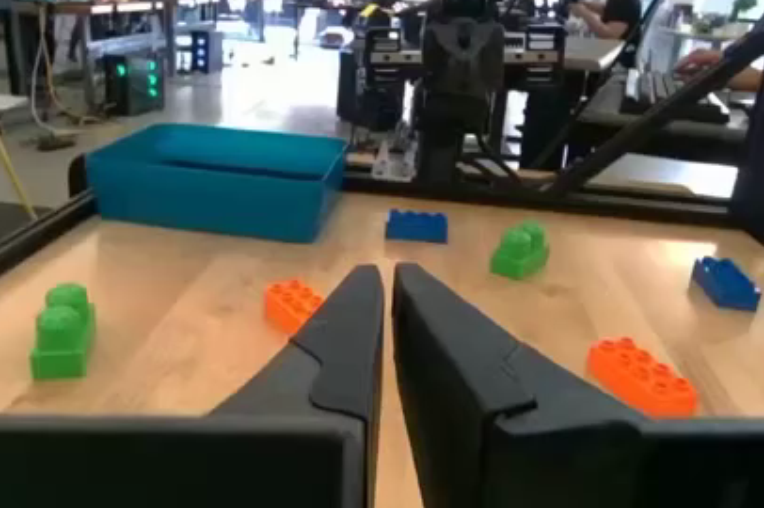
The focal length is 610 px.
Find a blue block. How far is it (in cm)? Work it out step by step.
Pixel: (717, 275)
Edge pixels: (702, 260), (752, 311)
Size in the image = √((752 - 702)² + (311 - 260)²) = 71 px
Real size ≈ 5.9 cm
Distance = focal length × real size / size in the image = 610 × 5.9 / 71 = 50.7 cm
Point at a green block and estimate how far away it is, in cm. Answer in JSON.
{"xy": [522, 254], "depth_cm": 55.0}
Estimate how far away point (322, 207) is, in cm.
60.2
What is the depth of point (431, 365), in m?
0.079
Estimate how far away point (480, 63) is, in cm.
54.0
